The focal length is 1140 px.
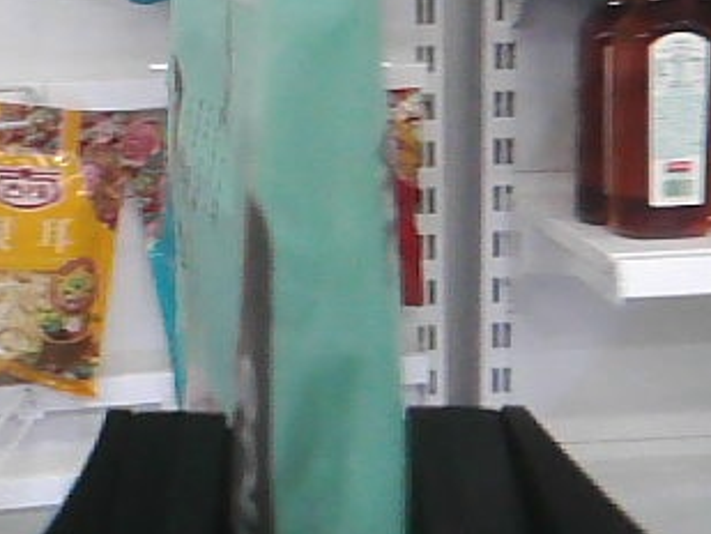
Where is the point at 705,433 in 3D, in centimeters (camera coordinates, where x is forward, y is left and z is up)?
(121.0, -35.9, -17.1)

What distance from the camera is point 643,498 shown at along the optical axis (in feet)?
3.61

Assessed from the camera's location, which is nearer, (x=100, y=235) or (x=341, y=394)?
(x=341, y=394)

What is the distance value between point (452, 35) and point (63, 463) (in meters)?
0.57

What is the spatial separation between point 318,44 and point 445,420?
41mm

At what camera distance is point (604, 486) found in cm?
112.1

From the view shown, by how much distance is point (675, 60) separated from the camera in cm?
85.3

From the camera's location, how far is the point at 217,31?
0.13 meters

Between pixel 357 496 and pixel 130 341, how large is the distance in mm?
1052

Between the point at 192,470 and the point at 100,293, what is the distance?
3.275 ft

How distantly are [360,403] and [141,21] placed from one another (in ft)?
3.33

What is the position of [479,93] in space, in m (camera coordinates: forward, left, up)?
(1.121, -0.122, 0.171)

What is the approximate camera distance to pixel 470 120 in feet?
3.73

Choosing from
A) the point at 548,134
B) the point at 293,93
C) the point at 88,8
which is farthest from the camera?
the point at 548,134

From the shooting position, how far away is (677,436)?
47.60 inches

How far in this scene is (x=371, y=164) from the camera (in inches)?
3.70

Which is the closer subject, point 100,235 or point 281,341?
point 281,341

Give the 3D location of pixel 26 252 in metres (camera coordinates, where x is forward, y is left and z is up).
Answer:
(1.022, 0.298, 0.013)

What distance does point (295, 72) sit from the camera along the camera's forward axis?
0.304ft

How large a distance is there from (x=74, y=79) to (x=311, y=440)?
40.15 inches

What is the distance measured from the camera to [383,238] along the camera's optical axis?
0.10 m

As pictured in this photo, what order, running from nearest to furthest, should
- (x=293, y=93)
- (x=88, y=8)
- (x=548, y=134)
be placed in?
1. (x=293, y=93)
2. (x=88, y=8)
3. (x=548, y=134)

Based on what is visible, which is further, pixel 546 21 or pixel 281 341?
pixel 546 21
